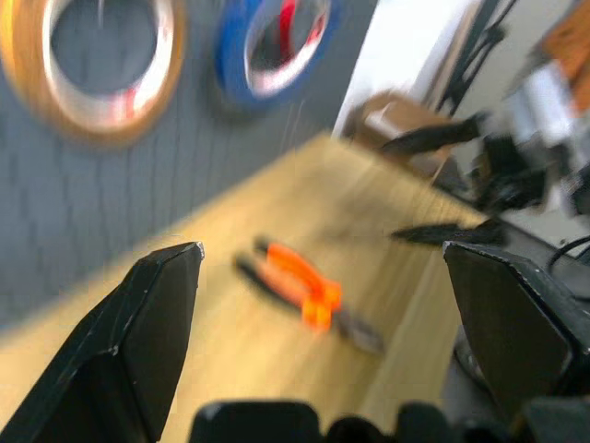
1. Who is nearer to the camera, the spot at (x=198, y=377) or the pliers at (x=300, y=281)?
The spot at (x=198, y=377), it seems.
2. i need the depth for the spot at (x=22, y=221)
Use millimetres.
217 mm.
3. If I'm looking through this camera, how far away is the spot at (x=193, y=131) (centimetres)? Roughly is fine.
Its depth is about 30 cm.
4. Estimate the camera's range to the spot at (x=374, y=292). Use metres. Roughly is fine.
Its depth is about 0.35 m.
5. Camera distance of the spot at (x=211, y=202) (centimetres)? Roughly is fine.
It's about 38 cm away.
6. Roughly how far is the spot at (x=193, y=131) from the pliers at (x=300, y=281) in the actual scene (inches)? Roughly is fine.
Estimated: 6 in.
